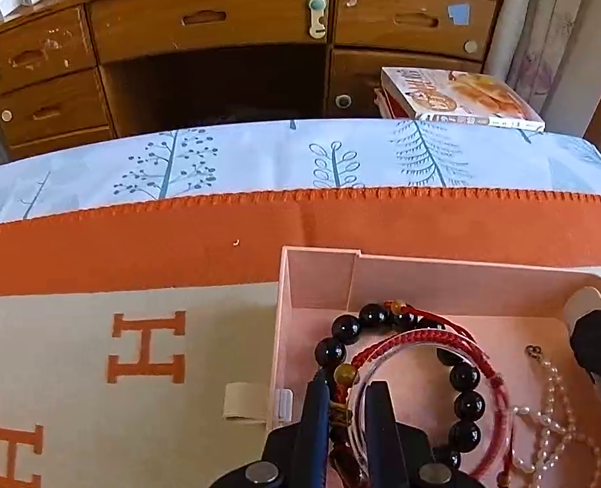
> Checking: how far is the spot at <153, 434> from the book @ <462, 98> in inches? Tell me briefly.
They're about 24.6 inches apart.
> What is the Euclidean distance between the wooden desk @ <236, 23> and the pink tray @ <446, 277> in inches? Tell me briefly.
Close to 28.4 inches.
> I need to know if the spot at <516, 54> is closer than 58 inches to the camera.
Yes
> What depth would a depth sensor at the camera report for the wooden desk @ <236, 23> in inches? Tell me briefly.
Looks like 28.0 inches.
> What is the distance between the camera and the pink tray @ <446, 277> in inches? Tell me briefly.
7.4 inches from the camera.
